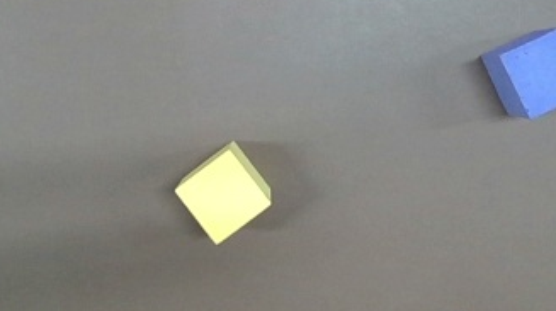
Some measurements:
- Which side of the purple cube at <534, 70>, right or left from the camera's view, can a gripper come in from sideways with no risk of bumping the yellow cube at <225, 192>?
A) left B) right
- B) right
- From the camera's view, which of the two is not the leftmost: the purple cube at <534, 70> or the yellow cube at <225, 192>?
A) the yellow cube B) the purple cube
- B) the purple cube
